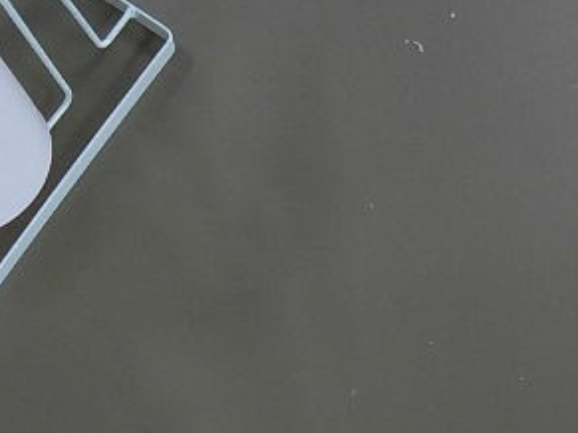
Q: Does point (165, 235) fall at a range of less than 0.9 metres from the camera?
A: Yes.
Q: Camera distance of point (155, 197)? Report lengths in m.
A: About 0.472 metres.
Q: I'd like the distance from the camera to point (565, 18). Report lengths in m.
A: About 0.502 metres.
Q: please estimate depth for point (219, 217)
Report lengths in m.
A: About 0.470 metres.
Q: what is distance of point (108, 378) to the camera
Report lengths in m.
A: About 0.449 metres.
